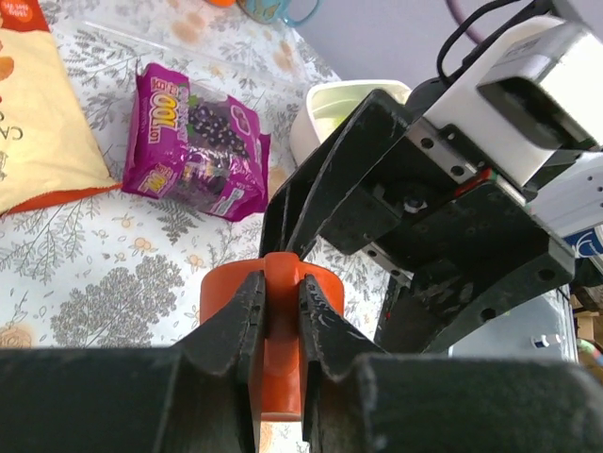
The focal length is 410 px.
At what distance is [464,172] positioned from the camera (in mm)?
192

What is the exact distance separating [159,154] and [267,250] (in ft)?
0.691

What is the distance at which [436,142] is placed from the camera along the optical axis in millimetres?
187

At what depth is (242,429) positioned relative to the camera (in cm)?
7.5

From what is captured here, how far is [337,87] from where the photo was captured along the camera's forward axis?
2.038 ft

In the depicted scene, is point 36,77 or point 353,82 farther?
point 353,82

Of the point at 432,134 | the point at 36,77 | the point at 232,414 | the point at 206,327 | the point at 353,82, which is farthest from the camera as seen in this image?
the point at 353,82

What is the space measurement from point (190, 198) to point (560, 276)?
0.341 meters

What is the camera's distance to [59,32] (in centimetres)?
44.0

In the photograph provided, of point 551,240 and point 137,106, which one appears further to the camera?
point 137,106

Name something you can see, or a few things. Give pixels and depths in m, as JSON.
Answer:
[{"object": "purple snack pack", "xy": [197, 142], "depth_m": 0.404}]

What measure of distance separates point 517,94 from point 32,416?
0.580 feet

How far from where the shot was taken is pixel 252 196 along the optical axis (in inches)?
17.82

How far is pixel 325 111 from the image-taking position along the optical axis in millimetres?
639

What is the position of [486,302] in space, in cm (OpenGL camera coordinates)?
(9.0, -3.7, -19.9)

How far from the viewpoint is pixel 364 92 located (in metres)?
0.692

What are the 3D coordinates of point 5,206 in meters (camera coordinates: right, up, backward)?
(-0.252, 0.017, -0.332)

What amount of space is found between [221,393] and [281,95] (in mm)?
645
